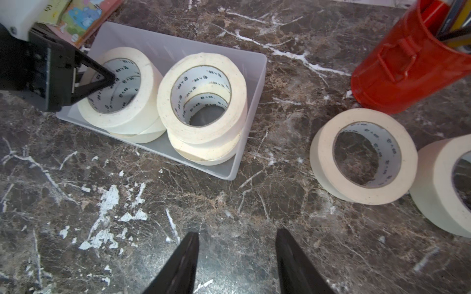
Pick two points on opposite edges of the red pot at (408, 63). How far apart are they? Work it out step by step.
Physical size ≈ 8.9 cm
Opposite edges: (390, 30), (426, 96)
Size in pixels = √((426 - 390)² + (96 - 30)²) = 75 px
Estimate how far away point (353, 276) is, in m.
0.216
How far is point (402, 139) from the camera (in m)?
0.209
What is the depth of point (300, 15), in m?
0.308
